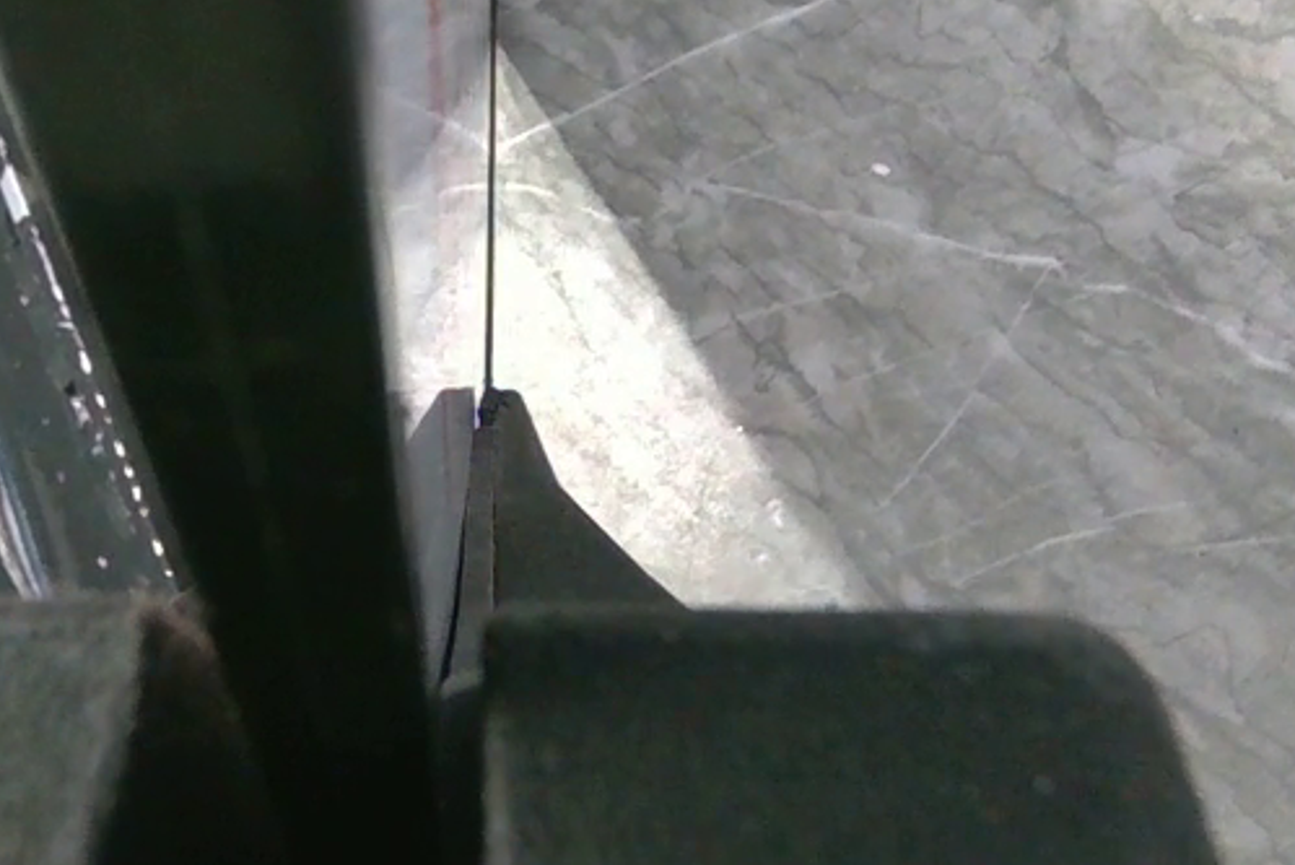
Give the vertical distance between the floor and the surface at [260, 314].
It's 0.24 meters up.
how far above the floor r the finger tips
The tips are 0.15 meters up.
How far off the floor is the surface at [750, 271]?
Its height is 0.00 meters.
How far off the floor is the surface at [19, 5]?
It's 0.25 meters up.
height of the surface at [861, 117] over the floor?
Its height is 0.00 meters.
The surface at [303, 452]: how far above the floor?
It's 0.23 meters up.
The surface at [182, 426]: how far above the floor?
It's 0.24 meters up.
